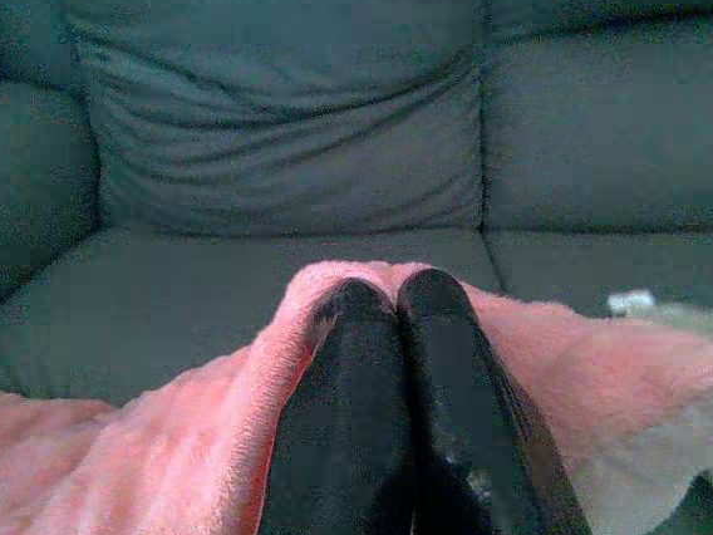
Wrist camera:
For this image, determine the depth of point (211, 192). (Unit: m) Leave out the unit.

0.599

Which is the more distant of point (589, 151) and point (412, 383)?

point (589, 151)

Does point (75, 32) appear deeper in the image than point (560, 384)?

Yes

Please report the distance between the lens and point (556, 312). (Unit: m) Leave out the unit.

0.100

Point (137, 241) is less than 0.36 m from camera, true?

No

